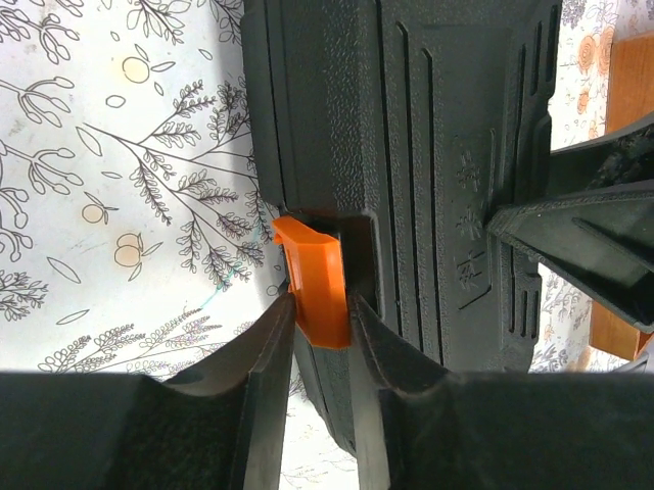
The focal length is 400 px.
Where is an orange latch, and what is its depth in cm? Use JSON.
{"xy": [314, 259], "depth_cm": 12.7}
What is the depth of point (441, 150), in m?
0.156
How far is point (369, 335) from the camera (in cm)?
9.9
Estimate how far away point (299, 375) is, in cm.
22.0
